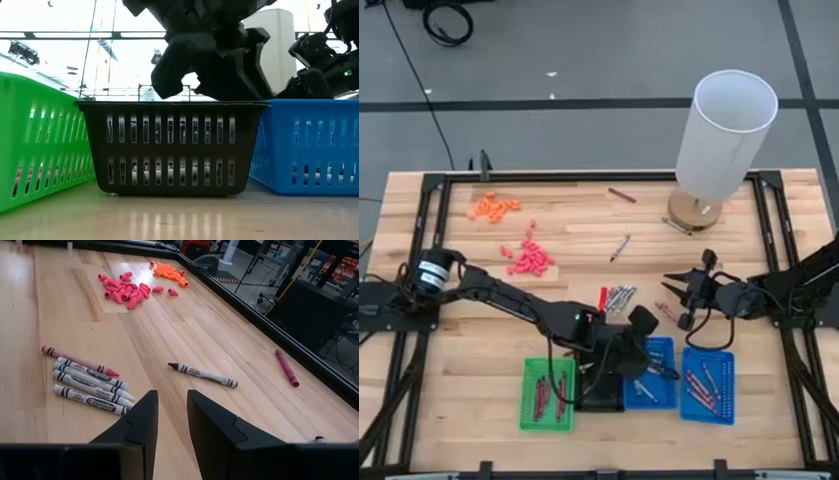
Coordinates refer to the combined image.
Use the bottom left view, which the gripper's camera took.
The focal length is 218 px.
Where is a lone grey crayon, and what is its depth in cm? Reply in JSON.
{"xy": [202, 375], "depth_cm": 27.5}
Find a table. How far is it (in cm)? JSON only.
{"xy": [222, 332], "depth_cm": 38.6}
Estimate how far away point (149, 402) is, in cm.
8.8
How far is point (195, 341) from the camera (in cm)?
34.1
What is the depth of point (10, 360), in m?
0.227
